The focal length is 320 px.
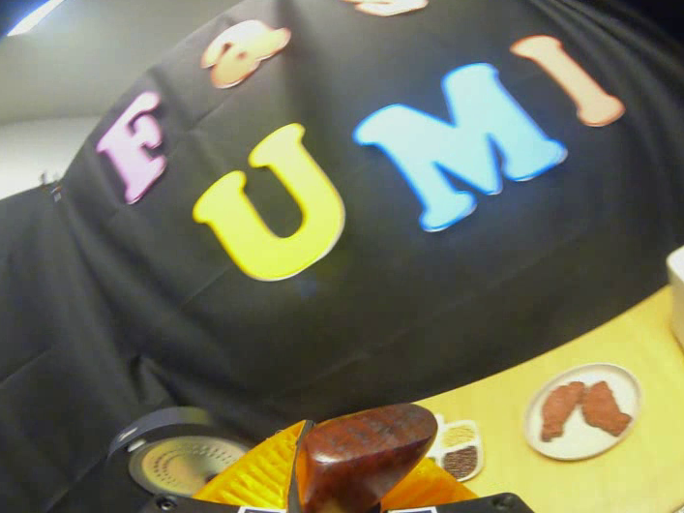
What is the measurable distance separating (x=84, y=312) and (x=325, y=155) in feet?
3.159

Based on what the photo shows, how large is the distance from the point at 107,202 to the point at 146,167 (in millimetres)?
232

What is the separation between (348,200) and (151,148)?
0.648 m

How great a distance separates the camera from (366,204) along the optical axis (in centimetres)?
68.4

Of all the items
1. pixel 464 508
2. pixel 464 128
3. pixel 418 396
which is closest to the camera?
pixel 464 508

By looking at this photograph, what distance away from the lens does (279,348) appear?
80.2 cm

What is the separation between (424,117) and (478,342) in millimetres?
608

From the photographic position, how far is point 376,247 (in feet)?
2.292

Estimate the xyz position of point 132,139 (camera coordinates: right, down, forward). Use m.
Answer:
(-0.671, -0.465, 0.778)

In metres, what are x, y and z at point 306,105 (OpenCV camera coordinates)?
(-0.081, -0.418, 0.664)

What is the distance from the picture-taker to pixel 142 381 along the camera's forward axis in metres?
0.796

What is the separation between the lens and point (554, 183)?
55.7 cm

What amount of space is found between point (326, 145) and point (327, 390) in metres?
0.728

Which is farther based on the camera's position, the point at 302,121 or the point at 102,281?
the point at 102,281

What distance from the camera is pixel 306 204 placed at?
0.710 metres

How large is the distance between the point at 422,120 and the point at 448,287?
430 millimetres

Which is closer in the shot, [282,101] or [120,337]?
[282,101]

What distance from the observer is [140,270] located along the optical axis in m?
0.859

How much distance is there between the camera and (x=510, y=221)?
60.7cm

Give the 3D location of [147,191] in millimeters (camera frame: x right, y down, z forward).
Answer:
(-586, -249, 801)

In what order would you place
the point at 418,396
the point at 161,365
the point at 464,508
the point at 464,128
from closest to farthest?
the point at 464,508
the point at 464,128
the point at 418,396
the point at 161,365

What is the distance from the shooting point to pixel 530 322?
650 mm

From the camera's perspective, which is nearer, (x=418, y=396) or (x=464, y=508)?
(x=464, y=508)
